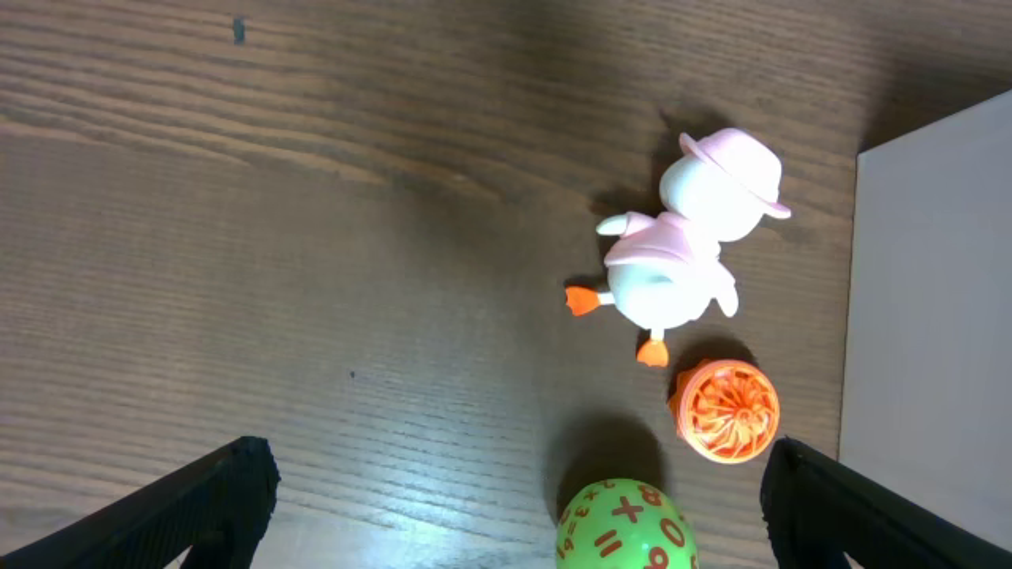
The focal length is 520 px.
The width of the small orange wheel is 5.3 cm.
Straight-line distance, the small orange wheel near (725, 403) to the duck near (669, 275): 7.6 cm.
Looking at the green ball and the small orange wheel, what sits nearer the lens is the green ball.
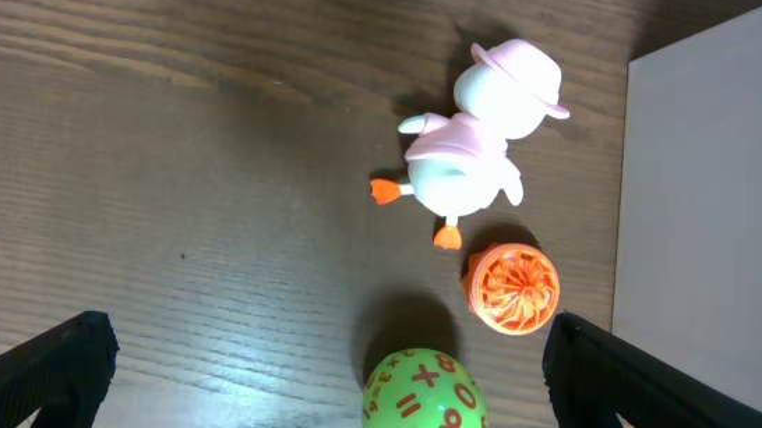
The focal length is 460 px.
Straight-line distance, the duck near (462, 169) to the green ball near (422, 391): 11.2 cm.
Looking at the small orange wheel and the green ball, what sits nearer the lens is the green ball.
